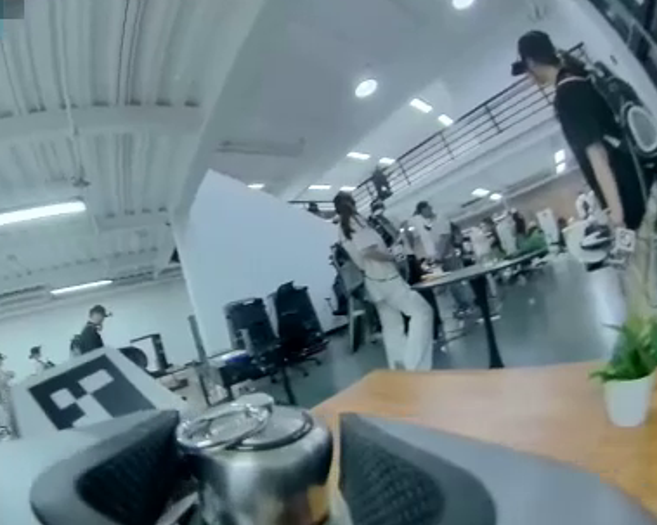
<question>What's the depth to the lid at (255, 473)? Answer in cm. A rough figure will do. Say it as you would aloud.</question>
<answer>Six centimetres.</answer>
<question>Quick one: pixel (177, 120) or pixel (378, 394), which is farther out from the camera?</question>
<answer>Pixel (177, 120).</answer>
<question>Say the depth of pixel (137, 56). Answer in cm. A rough figure will do. Say it as you would aloud.</question>
<answer>One hundred fifteen centimetres.</answer>
<question>How much further from the camera does pixel (195, 142) appear to be than pixel (139, 101)? Answer in cm. A rough figure will do. Say it as you would aloud.</question>
<answer>Forty-nine centimetres.</answer>
<question>What is the Euclidean distance between pixel (177, 120) and the lid at (255, 473)? Answer in cm. A rough figure will do. Say it as you would aloud.</question>
<answer>Two hundred twenty-eight centimetres.</answer>
